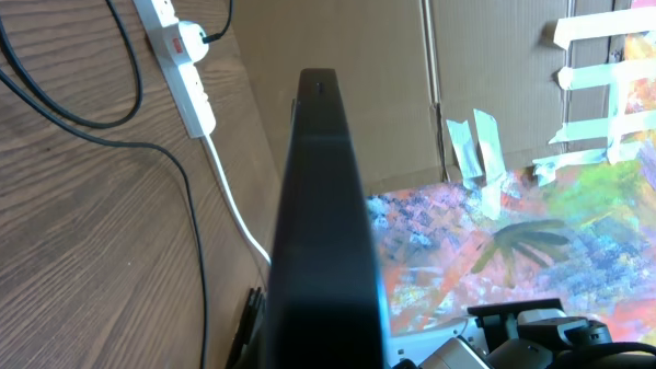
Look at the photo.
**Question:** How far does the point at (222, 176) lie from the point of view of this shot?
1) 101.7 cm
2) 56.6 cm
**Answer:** 2

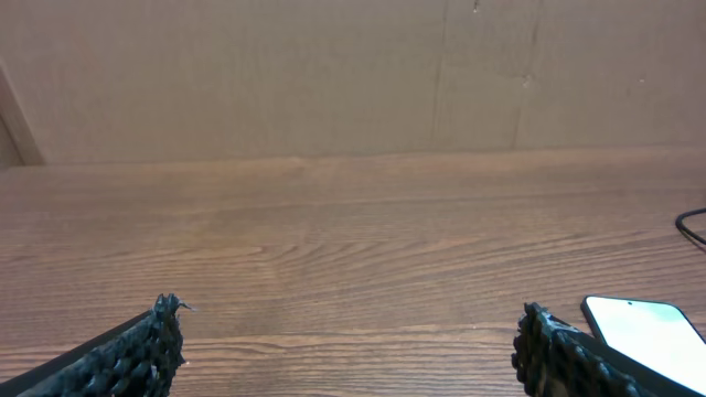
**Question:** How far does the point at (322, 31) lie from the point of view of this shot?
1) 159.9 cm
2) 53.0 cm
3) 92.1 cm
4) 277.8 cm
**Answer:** 2

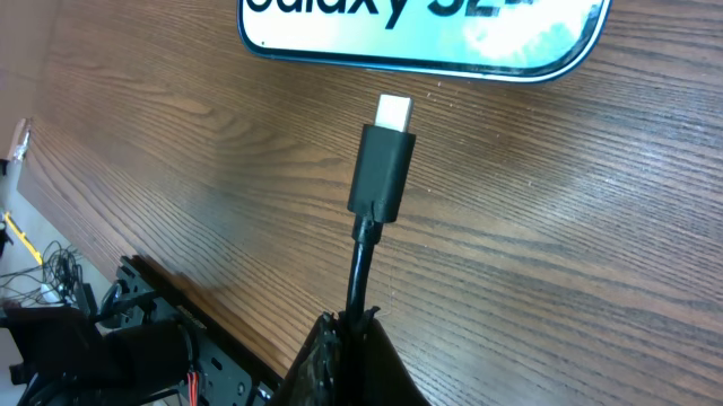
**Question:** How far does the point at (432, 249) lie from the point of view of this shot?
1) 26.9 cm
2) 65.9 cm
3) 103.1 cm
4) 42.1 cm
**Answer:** 1

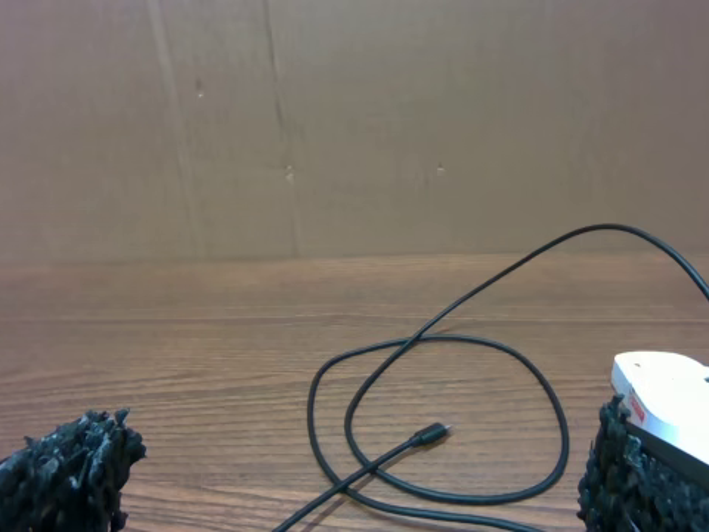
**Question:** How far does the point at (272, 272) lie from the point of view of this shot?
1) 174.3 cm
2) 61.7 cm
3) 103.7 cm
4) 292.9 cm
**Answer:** 2

